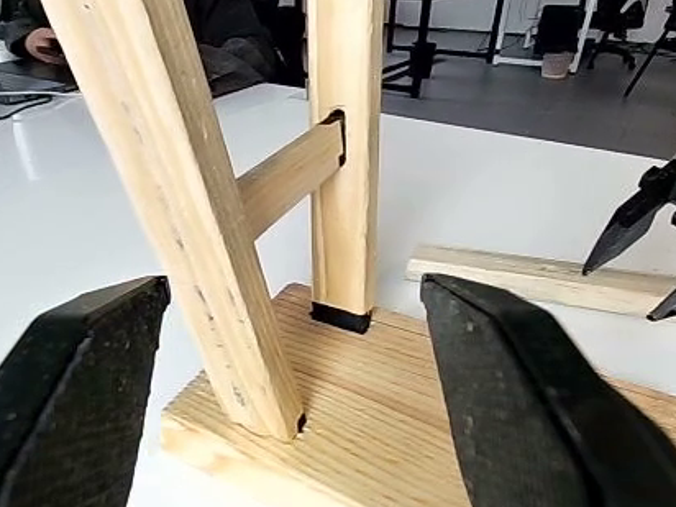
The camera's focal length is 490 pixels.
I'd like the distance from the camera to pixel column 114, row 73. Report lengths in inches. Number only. 5
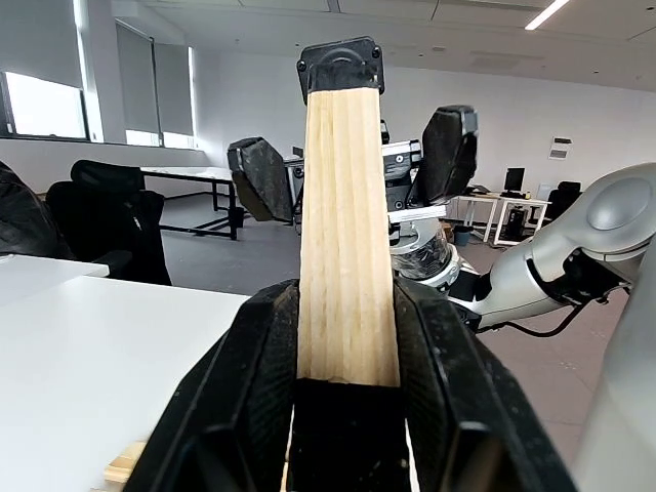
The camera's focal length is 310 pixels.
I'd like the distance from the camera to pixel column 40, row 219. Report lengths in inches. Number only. 34
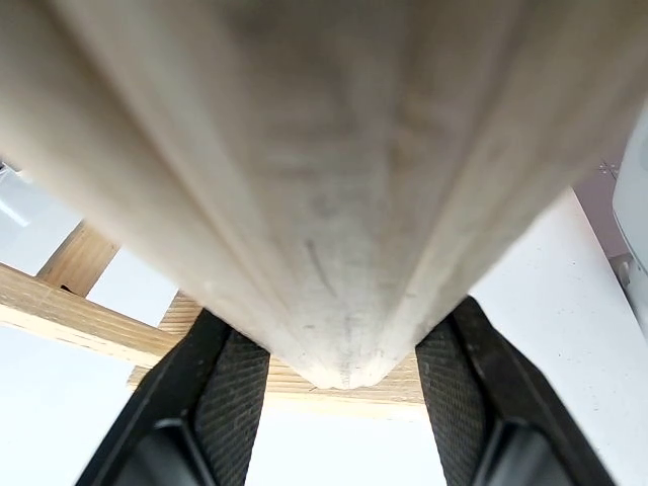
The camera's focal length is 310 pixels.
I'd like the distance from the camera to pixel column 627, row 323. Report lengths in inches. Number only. 9
